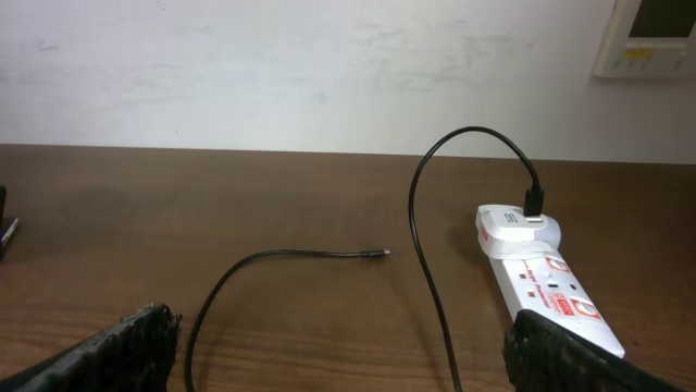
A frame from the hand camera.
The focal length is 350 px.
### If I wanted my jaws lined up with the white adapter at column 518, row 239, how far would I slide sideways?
Right: 0.161 m

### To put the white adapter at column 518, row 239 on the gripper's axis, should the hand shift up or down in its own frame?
Down

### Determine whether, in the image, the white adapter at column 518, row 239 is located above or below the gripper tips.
Above

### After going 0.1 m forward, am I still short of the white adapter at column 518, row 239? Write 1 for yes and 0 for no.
1

